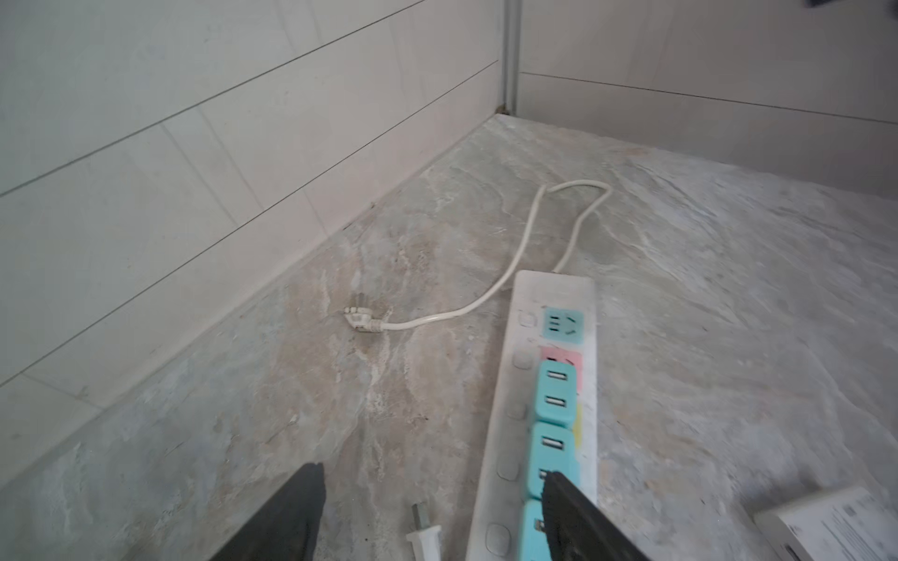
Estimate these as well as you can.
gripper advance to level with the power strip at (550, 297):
0.22 m
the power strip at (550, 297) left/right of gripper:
Right
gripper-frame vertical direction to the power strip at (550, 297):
Down
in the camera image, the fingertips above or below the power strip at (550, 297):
Below
